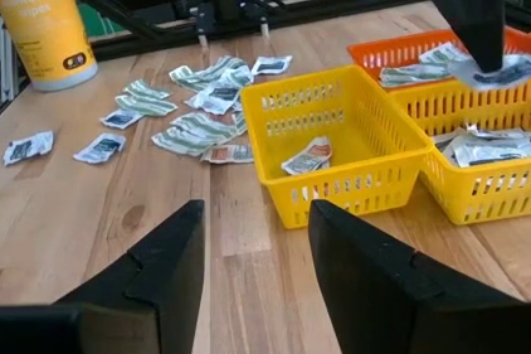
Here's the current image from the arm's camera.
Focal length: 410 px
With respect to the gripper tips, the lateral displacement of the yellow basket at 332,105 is nine centimetres to the right.
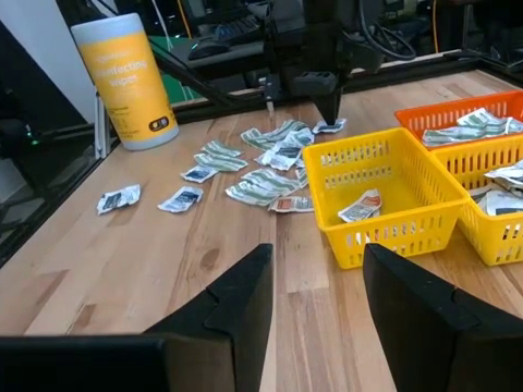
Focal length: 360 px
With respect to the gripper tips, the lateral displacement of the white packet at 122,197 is twenty-four centimetres to the left.
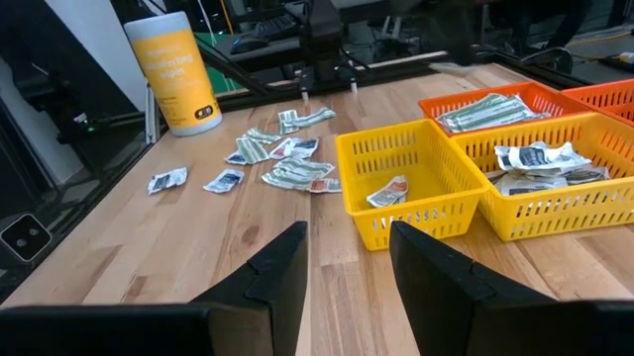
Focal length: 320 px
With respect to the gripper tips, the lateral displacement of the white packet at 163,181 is twenty-five centimetres to the left.
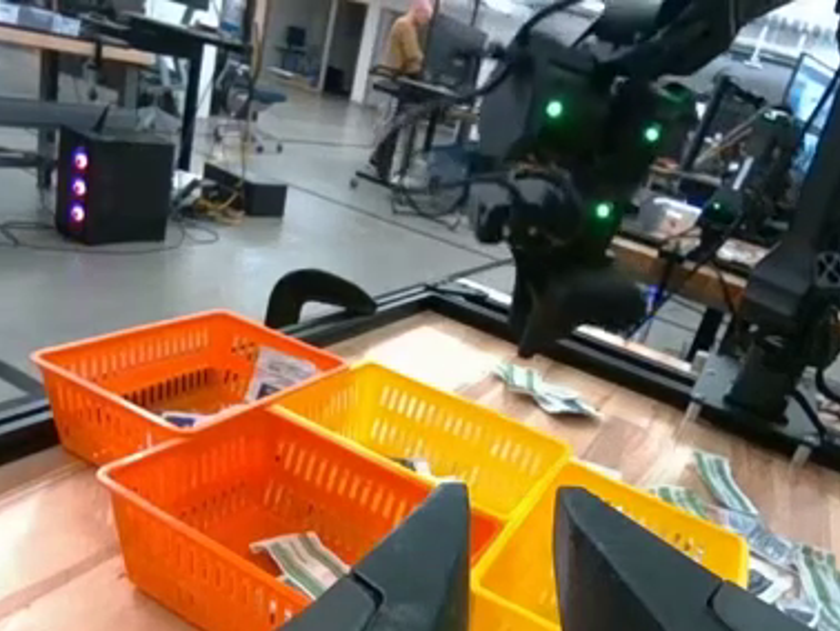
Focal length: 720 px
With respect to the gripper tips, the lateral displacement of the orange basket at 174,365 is nineteen centimetres to the left.
